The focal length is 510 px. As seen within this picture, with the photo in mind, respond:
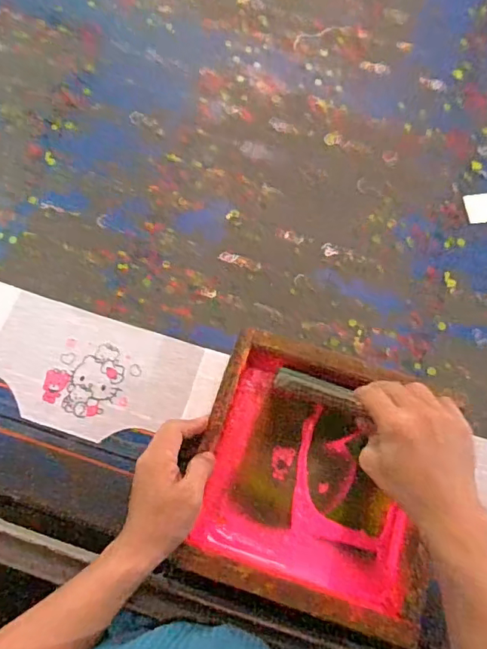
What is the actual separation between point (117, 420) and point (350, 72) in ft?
1.79

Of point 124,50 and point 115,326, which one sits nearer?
point 115,326

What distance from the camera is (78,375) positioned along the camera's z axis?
0.55 m

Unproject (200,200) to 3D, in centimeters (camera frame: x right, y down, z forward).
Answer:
(-5.4, -15.1, 64.1)

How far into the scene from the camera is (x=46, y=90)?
693 mm

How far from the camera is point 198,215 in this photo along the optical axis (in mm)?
633

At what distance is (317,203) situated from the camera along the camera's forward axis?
640mm

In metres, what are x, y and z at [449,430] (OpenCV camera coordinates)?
(0.169, 0.087, 0.414)

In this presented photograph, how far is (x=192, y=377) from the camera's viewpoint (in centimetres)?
56.1

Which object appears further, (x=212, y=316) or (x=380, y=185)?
(x=380, y=185)

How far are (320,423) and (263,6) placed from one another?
57.7cm

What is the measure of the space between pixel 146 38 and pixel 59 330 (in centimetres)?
42.9

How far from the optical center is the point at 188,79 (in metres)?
0.70

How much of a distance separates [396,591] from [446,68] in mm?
655

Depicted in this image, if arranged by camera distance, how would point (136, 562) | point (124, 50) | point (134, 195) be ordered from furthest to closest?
point (124, 50), point (134, 195), point (136, 562)

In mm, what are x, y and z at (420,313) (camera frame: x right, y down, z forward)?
(206, -12, 600)

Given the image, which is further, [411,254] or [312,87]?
[312,87]

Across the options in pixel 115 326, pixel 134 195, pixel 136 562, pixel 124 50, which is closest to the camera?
pixel 136 562

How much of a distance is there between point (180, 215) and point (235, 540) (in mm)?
384

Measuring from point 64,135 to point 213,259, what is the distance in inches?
10.31

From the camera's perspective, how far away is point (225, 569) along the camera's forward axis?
45.1 cm

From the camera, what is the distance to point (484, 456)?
21.29 inches

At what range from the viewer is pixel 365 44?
720 mm
